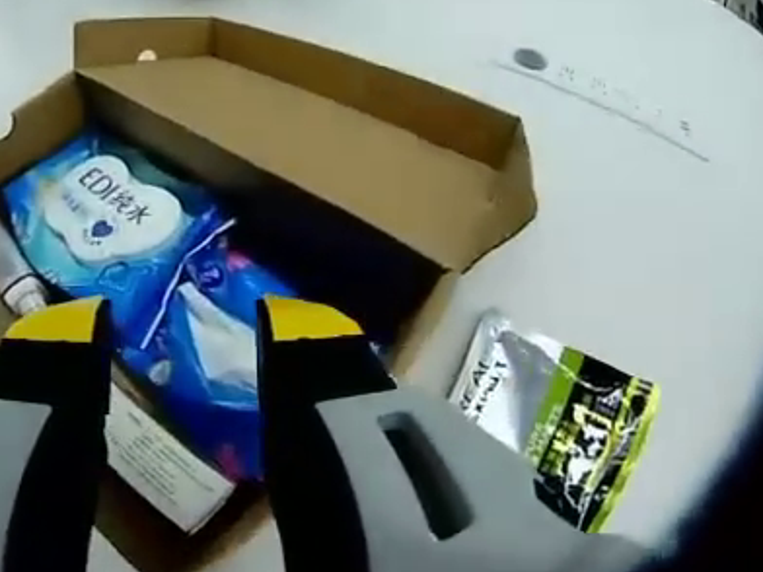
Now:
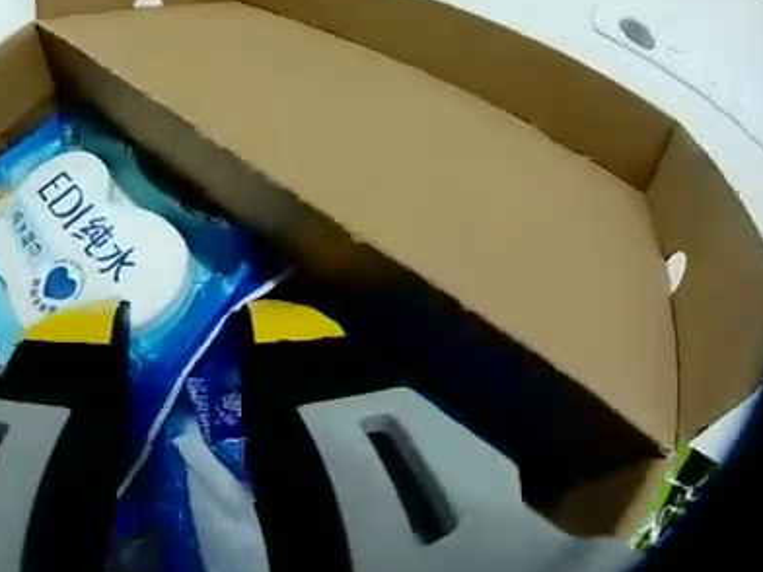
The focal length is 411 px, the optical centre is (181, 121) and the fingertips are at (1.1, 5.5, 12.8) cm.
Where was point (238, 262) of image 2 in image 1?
[210, 207]
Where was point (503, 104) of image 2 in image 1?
[394, 121]
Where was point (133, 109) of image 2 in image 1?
[146, 126]
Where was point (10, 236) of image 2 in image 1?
[62, 207]
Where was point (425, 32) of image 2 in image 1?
[343, 76]
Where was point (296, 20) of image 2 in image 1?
[252, 69]
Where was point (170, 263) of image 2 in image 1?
[170, 213]
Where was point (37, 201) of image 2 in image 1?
[79, 186]
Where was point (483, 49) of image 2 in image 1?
[382, 87]
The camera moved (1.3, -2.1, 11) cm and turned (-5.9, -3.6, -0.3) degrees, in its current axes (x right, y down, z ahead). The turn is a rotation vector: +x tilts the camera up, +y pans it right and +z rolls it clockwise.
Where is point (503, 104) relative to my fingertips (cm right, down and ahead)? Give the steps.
In image 1: (394, 121)
Lens distortion: too large to triangulate
Depth ≈ 15.5 cm
Right of the camera ≈ 15.7 cm
Down from the camera ≈ -0.8 cm
From the fingertips = (right, down, depth) − fingertips = (15.7, -0.8, 15.5) − (1.1, 5.5, 12.8) = (14.6, -6.3, 2.7) cm
Between the fingers? no
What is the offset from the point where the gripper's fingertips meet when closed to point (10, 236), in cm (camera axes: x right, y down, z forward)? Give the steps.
In image 1: (62, 207)
Lens distortion: too large to triangulate
Depth ≈ 17.1 cm
Right of the camera ≈ -7.8 cm
Down from the camera ≈ 5.2 cm
From the fingertips = (right, down, depth) − fingertips = (-7.8, 5.2, 17.1) − (1.1, 5.5, 12.8) = (-8.9, -0.3, 4.3) cm
Between the fingers? no
